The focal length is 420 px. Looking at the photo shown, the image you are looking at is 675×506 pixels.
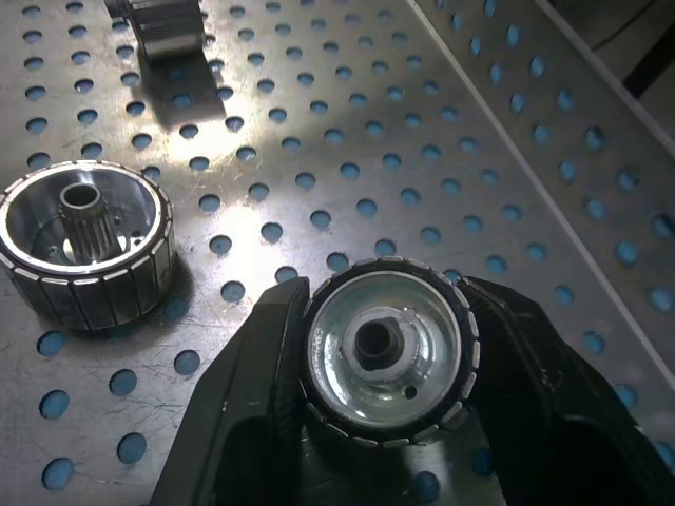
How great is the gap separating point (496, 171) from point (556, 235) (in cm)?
3.0

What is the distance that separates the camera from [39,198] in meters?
0.10

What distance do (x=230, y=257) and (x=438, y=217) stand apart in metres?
0.07

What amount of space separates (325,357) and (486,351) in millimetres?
34

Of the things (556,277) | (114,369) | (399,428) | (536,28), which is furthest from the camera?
(536,28)

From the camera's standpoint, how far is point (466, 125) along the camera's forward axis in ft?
0.50

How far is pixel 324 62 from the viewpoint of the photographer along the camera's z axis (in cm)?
16.2

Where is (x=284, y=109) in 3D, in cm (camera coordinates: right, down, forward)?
(-1.9, -5.4, 15.0)

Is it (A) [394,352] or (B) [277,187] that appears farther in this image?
(B) [277,187]

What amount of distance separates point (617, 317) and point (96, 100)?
18.7cm

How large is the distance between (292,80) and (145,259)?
0.10 m

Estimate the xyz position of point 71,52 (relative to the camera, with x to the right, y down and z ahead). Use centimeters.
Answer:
(-10.2, -7.8, 15.5)

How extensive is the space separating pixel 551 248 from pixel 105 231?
12.8 cm

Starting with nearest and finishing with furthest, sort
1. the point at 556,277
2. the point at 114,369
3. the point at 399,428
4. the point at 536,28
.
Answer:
1. the point at 399,428
2. the point at 114,369
3. the point at 556,277
4. the point at 536,28

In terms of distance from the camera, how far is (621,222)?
0.13 m

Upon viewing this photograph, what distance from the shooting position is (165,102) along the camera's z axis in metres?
0.15

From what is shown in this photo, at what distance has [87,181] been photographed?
0.344 ft

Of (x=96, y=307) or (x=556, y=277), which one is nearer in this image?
(x=96, y=307)

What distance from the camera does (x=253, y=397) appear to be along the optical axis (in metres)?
0.07

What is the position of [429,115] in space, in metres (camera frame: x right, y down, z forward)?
(0.034, -0.053, 0.154)

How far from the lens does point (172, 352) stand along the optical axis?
0.350 feet

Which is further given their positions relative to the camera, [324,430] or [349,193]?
[349,193]

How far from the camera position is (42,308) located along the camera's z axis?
9.9 centimetres
